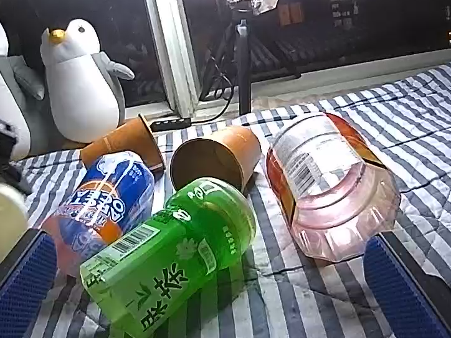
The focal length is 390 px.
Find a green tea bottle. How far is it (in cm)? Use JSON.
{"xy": [170, 259], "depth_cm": 22.7}
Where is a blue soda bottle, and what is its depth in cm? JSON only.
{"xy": [101, 203], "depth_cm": 30.0}
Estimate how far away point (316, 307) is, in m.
0.218
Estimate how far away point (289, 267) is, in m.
0.261
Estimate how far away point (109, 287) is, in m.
0.202
